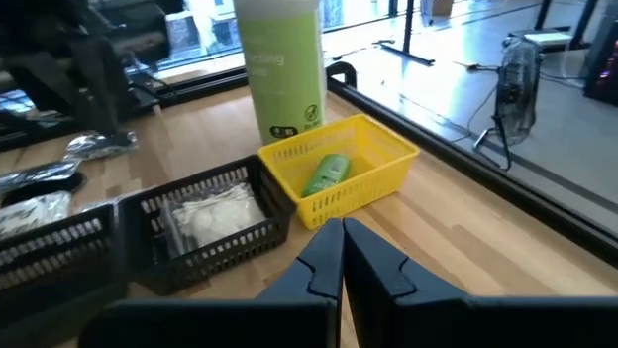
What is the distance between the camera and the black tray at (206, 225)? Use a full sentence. The camera is separated from the black tray at (206, 225) by 32.1cm.
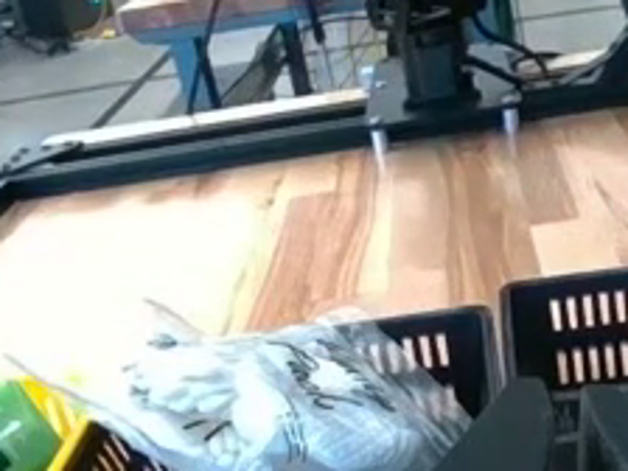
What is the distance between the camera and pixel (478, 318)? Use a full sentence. The camera is separated from pixel (478, 318) by 36.4cm.
